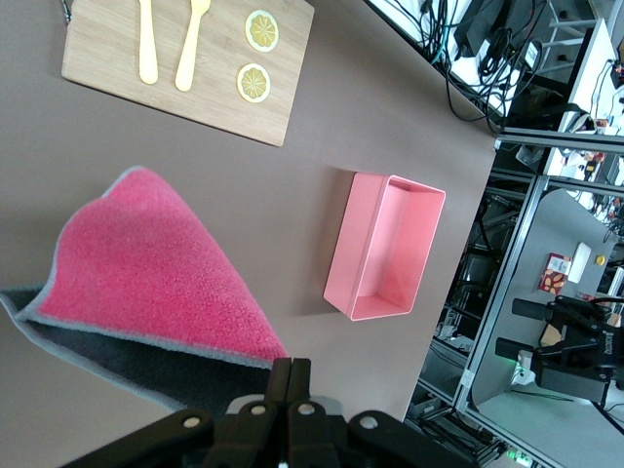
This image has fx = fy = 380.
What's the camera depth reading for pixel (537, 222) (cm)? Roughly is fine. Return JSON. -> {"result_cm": 189}
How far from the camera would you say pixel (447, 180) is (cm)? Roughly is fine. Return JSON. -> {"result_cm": 114}
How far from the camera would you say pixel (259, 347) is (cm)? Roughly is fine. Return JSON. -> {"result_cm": 17}
